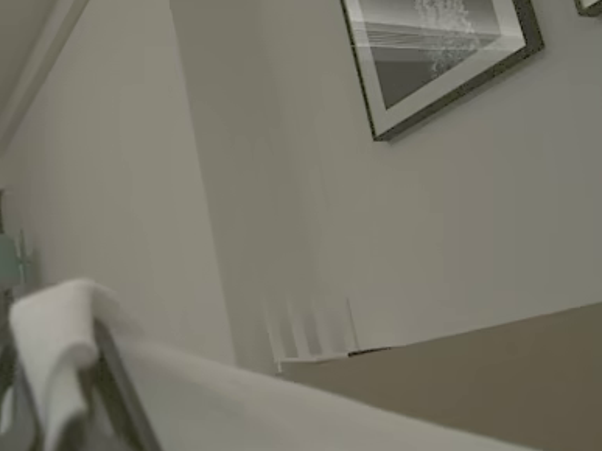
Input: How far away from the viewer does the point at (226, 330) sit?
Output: The distance from the camera to the point at (226, 330) is 73.0 in.
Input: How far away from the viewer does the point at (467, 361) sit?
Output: The distance from the camera to the point at (467, 361) is 51.9 in.
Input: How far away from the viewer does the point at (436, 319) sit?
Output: The distance from the camera to the point at (436, 319) is 68.2 in.
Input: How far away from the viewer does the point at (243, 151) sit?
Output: The distance from the camera to the point at (243, 151) is 79.4 in.
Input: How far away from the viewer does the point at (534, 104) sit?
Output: The distance from the camera to the point at (534, 104) is 61.5 in.
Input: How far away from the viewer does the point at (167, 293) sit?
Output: The distance from the camera to the point at (167, 293) is 82.4 in.
